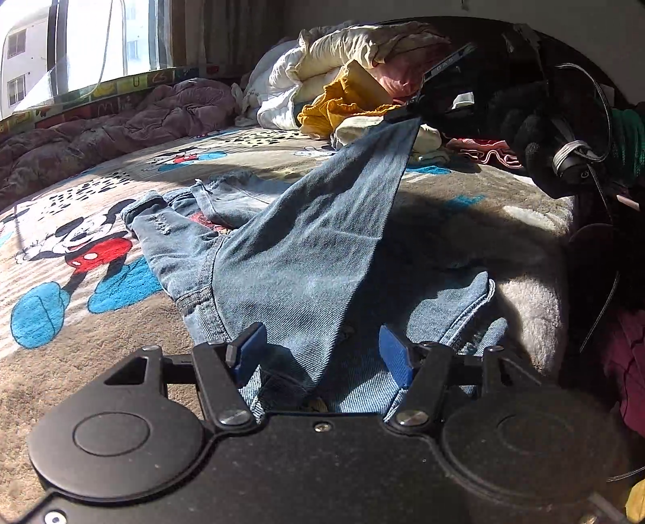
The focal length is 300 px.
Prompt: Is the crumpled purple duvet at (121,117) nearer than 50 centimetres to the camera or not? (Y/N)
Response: N

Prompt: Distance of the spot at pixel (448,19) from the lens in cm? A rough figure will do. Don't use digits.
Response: Ninety-three centimetres

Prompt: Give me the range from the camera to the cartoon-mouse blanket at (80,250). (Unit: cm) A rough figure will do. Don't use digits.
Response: Twenty-nine centimetres

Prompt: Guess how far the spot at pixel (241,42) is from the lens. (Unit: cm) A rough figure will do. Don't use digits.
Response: One hundred fifty centimetres

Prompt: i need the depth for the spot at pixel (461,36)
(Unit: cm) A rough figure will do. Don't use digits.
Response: Ninety centimetres

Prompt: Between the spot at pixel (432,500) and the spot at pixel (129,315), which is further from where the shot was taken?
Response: The spot at pixel (129,315)

